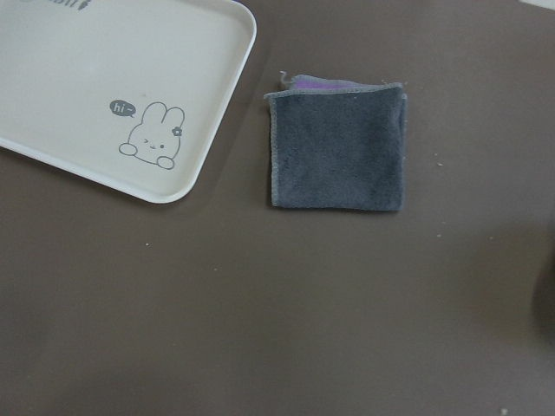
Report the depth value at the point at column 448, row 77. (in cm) 39.4 cm.
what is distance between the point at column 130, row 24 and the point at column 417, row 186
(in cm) 34.1 cm.
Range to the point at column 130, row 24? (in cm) 42.6 cm.
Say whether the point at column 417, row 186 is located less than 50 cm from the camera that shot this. Yes.
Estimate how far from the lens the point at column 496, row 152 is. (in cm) 37.9 cm.
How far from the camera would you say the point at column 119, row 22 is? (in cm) 42.7 cm.
